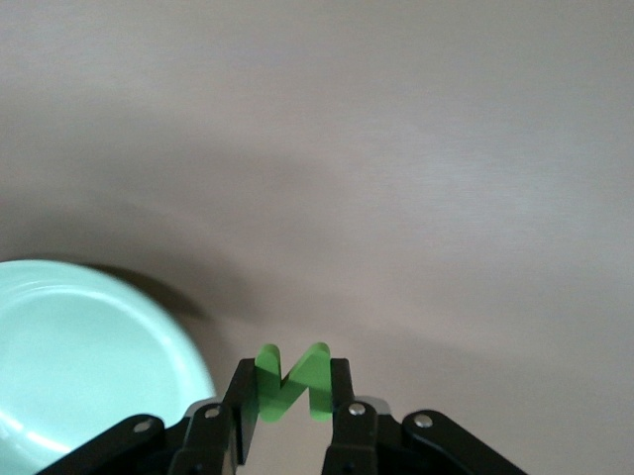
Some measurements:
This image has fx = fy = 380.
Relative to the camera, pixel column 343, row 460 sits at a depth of nine centimetres.
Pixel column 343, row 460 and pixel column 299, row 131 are nineteen centimetres apart.
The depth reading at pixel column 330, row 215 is twenty-four centimetres.
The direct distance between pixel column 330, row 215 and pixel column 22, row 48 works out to twenty centimetres.
